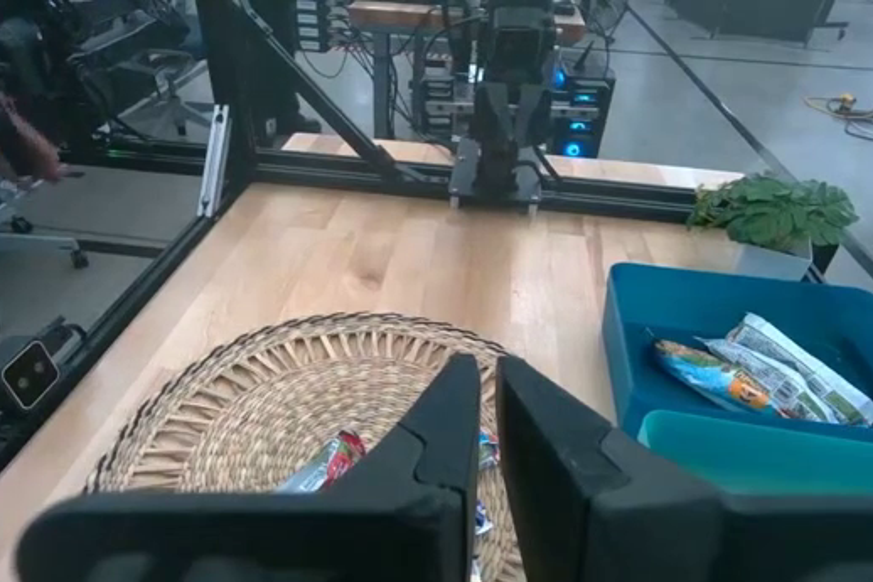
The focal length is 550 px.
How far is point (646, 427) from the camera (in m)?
0.389
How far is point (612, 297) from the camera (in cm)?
51.4
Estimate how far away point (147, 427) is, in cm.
41.5
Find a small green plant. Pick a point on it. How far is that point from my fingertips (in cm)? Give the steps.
Where the fingertips would meet: at (492, 397), depth ≈ 10.9 cm
Small green plant: at (769, 211), depth ≈ 56.2 cm
Forward = object depth - fingertip depth = 56.2 - 10.9 = 45.3 cm
Right of the fingertips ≈ 33.1 cm
Down from the fingertips ≈ -11.4 cm
Straight-line distance = √(forward² + right² + down²) = √(45.3² + 33.1² + (-11.4)²) = 57.3 cm
